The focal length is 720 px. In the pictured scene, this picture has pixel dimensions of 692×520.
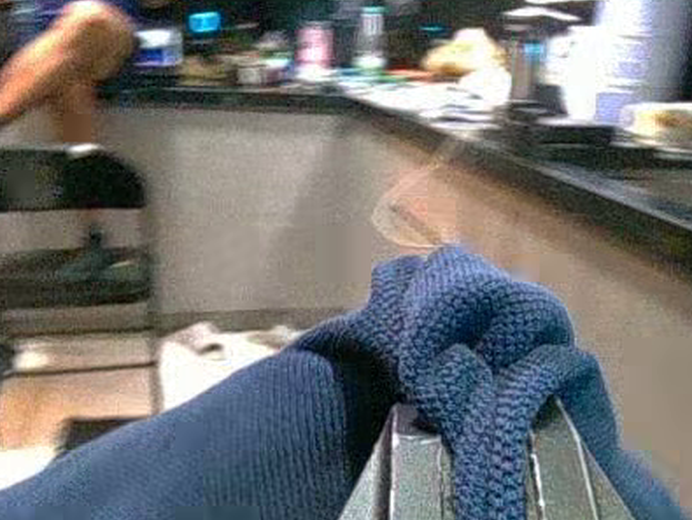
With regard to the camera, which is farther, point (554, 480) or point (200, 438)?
point (200, 438)

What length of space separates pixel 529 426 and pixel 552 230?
0.996 meters

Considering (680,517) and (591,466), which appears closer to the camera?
(591,466)

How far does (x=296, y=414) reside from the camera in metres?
0.103

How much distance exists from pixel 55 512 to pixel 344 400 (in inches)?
2.10

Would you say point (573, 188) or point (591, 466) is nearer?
point (591, 466)

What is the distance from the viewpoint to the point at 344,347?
106mm

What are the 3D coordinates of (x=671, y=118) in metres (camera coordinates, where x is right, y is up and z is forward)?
(0.563, 0.245, 1.229)

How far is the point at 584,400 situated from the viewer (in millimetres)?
94

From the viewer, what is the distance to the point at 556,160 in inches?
43.64

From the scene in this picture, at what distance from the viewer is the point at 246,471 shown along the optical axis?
10.1 cm

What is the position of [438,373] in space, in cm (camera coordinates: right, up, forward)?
(1.2, -1.4, 8.9)

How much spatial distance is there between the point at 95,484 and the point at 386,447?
0.057 meters

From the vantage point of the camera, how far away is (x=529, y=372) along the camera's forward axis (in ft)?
0.287

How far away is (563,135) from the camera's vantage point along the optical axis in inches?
45.46

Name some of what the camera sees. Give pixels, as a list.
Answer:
- seated person (74, 11)

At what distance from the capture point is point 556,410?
9.0 centimetres
